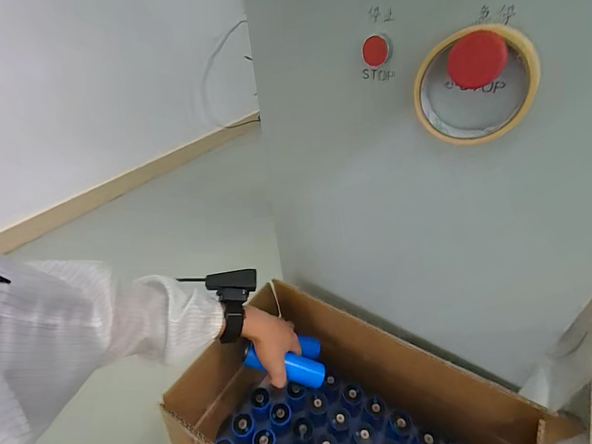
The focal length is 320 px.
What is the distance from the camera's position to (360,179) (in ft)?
1.683

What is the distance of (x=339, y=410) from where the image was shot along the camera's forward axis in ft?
1.927

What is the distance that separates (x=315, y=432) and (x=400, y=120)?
0.553 metres

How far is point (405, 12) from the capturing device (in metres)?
0.309

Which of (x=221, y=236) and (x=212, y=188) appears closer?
(x=212, y=188)

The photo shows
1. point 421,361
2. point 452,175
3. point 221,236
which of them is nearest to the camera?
point 421,361

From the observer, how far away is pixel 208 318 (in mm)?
402

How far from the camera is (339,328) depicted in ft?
1.804

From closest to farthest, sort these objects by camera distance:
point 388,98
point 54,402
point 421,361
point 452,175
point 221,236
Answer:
point 54,402, point 388,98, point 421,361, point 452,175, point 221,236

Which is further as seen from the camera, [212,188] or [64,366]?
[212,188]

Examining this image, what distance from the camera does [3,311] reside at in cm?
19.8

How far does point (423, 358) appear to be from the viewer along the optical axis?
476 millimetres

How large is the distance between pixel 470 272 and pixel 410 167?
1.093 feet

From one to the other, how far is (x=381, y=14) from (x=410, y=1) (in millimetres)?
36

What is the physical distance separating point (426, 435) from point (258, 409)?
0.299 m

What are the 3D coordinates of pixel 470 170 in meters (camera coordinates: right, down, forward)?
(0.294, -0.087, 0.537)

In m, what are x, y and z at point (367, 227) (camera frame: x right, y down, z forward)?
(0.140, 0.011, 0.624)

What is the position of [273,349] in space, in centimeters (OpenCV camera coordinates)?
(-3.3, 18.5, 45.9)

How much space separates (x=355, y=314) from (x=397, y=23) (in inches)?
15.85

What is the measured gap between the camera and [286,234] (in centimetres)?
61.0

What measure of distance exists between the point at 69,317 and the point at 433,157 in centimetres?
50.1

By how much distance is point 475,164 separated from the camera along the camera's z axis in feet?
1.738

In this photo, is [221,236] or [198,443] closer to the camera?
[198,443]
